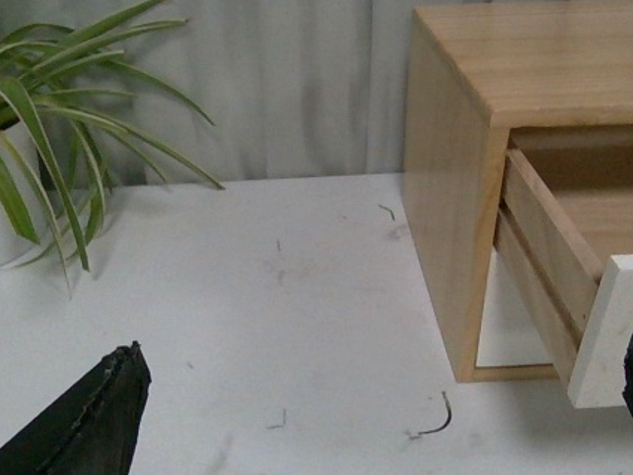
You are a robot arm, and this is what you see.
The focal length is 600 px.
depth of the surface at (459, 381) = 42.0 cm
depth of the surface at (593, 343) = 24.2 cm
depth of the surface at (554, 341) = 28.1 cm
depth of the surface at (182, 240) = 58.1 cm
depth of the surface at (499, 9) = 49.7 cm
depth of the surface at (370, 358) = 44.6 cm
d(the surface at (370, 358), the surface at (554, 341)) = 18.4 cm
